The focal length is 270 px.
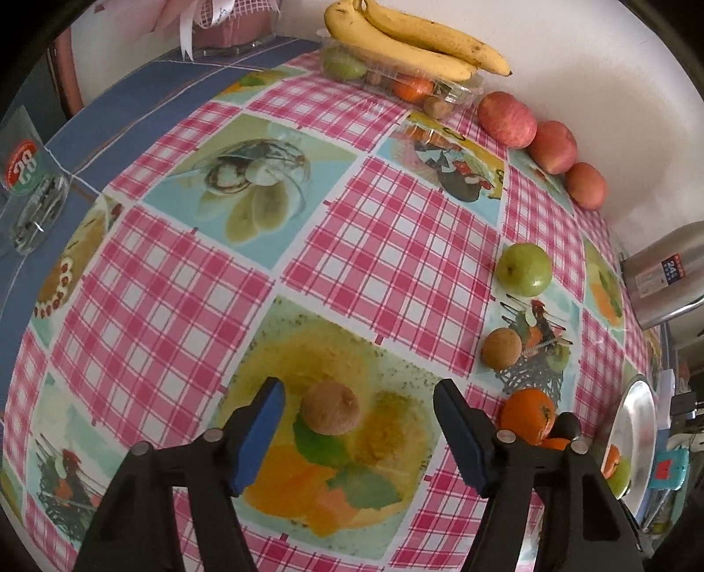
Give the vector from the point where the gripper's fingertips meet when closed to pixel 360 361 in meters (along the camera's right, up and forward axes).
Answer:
(0.002, 0.008, 0.008)

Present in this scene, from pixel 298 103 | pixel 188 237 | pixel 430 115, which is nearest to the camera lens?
pixel 188 237

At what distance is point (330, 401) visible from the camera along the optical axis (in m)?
0.109

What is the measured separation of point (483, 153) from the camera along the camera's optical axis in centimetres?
23.0

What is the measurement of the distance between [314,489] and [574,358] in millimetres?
231

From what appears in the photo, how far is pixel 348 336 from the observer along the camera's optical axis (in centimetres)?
14.1

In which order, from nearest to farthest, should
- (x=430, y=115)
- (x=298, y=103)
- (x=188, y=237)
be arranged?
1. (x=188, y=237)
2. (x=298, y=103)
3. (x=430, y=115)

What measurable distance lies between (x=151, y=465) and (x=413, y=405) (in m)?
0.125

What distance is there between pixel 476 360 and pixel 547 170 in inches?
12.30

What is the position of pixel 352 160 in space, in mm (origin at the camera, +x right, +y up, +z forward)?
(-4, 111, 180)

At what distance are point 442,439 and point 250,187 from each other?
0.195 metres

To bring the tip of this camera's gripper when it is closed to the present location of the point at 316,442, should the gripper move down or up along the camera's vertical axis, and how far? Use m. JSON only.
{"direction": "down", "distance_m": 0.031}

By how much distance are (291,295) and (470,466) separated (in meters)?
0.115

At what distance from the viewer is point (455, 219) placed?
0.187 m

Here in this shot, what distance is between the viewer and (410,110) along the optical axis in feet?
0.745

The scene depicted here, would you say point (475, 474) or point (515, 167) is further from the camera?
point (515, 167)

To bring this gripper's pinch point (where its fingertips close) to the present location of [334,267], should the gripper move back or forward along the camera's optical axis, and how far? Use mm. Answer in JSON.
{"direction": "forward", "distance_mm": 20}

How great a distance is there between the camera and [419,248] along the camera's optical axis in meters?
0.170

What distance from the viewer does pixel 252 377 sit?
0.123m

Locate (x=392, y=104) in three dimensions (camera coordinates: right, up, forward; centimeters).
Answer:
(3.7, 21.5, 22.2)

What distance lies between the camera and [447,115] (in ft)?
0.783

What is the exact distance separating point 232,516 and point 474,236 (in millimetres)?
212

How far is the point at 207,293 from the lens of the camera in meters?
0.129

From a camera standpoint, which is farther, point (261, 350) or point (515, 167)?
point (515, 167)

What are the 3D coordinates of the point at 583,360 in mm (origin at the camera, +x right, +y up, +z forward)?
(212, -47, 184)

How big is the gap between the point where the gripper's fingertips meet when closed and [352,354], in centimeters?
1.4
